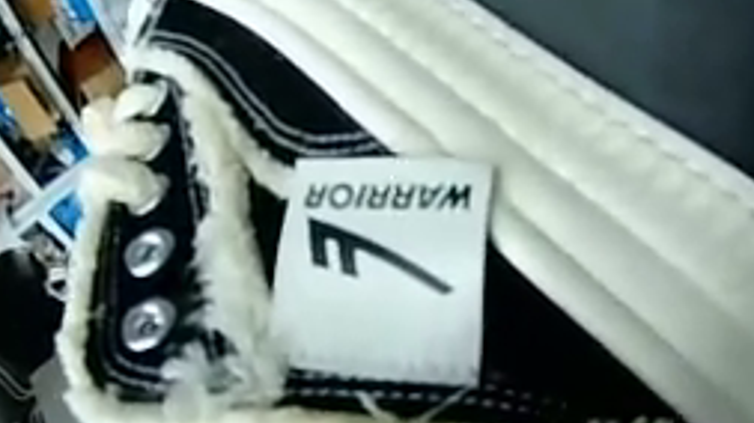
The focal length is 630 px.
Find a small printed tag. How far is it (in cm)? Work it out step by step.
Pixel: (382, 236)
Edge pixels: (374, 379), (387, 159)
Apparent span = √((387 − 374)² + (379 − 159)²) = 220 px
True span ≈ 3.5 cm
Depth = focal length × true span ÷ apparent span = 630 × 3.5 ÷ 220 = 10.0 cm
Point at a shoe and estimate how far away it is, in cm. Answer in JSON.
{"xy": [675, 314], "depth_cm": 8.3}
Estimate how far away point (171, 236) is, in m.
0.113
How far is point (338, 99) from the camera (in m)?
0.116
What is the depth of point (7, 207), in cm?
243.4
